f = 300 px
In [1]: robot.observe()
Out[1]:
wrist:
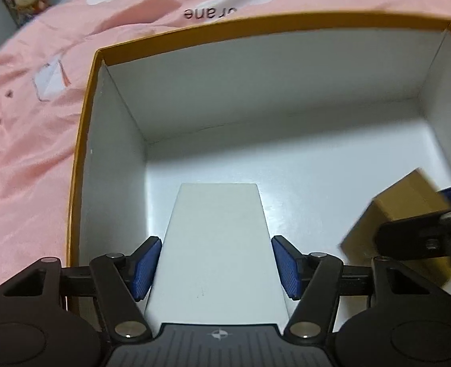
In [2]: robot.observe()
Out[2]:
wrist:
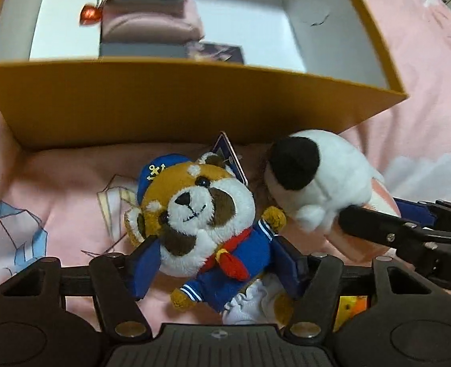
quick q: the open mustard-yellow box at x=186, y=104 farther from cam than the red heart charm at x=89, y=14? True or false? False.
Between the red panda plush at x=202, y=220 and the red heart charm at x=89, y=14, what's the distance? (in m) 0.199 m.
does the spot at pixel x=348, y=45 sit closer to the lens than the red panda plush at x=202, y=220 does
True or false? False.
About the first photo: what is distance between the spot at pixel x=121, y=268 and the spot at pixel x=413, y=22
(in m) 0.248 m.
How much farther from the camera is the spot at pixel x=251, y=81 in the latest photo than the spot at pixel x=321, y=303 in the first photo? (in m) 0.086 m.
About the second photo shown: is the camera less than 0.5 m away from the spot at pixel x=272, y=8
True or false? True.
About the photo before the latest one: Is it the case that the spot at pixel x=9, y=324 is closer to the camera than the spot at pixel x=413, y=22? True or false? True.
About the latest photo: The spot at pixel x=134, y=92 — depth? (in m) 0.149 m.
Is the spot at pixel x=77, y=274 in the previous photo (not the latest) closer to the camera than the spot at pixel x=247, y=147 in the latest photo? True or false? True.
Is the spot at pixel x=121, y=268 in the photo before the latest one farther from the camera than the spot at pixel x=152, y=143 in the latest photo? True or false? False.
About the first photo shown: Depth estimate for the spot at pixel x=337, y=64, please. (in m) 0.203 m.
